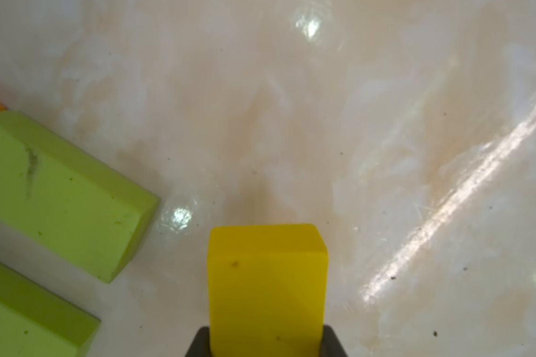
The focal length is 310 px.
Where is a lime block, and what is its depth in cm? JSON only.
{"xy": [53, 191], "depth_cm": 10.3}
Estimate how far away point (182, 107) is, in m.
0.108
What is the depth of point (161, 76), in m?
0.107
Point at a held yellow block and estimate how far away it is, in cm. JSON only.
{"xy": [266, 322], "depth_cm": 7.9}
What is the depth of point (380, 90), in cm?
10.2
